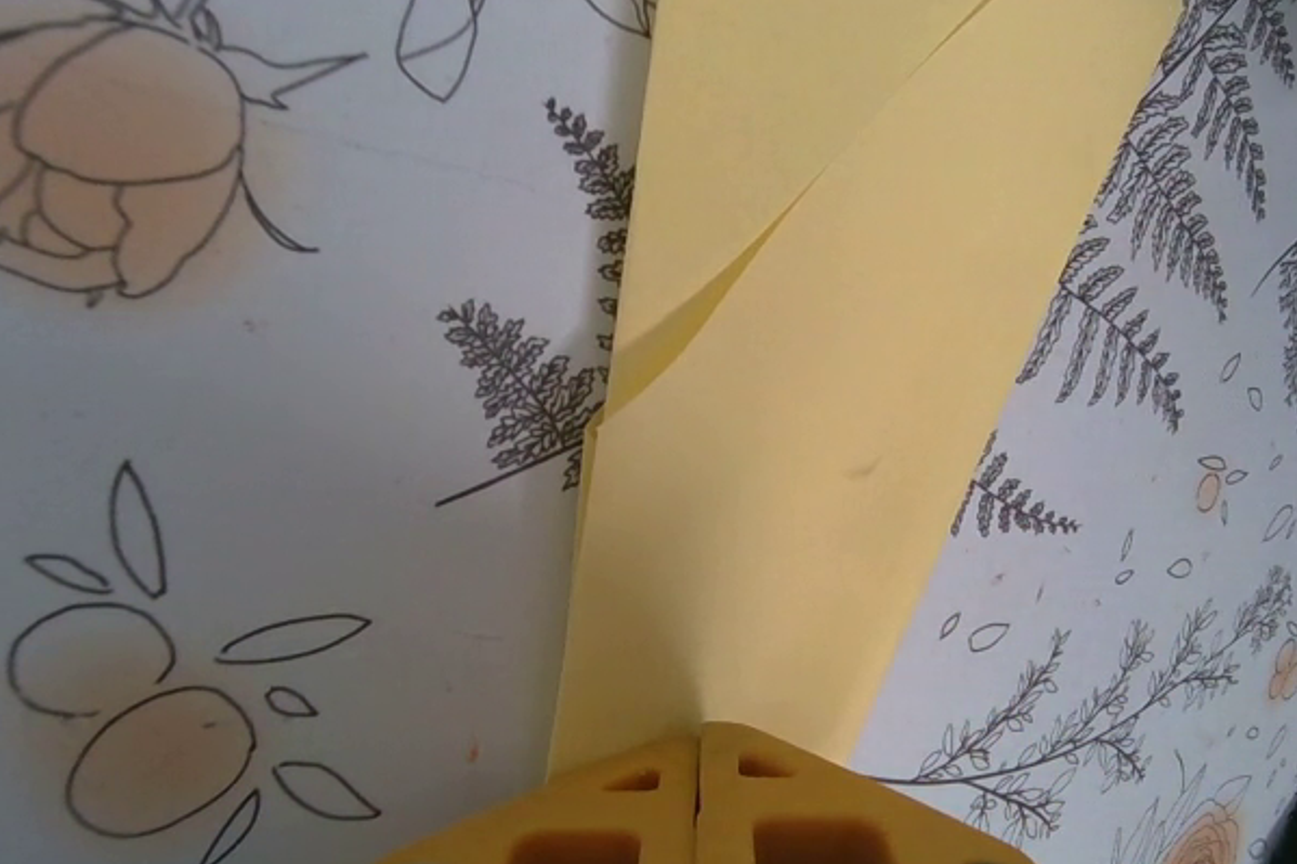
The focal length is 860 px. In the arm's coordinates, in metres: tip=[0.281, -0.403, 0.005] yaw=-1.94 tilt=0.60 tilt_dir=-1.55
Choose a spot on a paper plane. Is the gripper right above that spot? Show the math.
Paper plane: pixel (860, 369)
Spot straight below the gripper: (688, 767)
Error right in the picture: about 0.021 m
Error up in the picture: about 0.042 m
Picture right, in the arm's axes = (cos(yaw), sin(yaw)) = (cos(-1.94), sin(-1.94)) = (-0.361, -0.933)
Picture up, in the arm's axes = (-sin(yaw), cos(yaw)) = (0.933, -0.361)
Move = error right * picture right + error up * picture up = 0.021 * (-0.361, -0.933) + 0.042 * (0.933, -0.361) = (0.032, -0.035) m
New position = tip + move = (0.281, -0.403) + (0.032, -0.035) = (0.313, -0.438) m
Distance to move = sqrt(0.032^2 + (-0.035)^2) = 0.047 m
Lined up (within 0.02 m)? 0.047 >= 0.02, so no
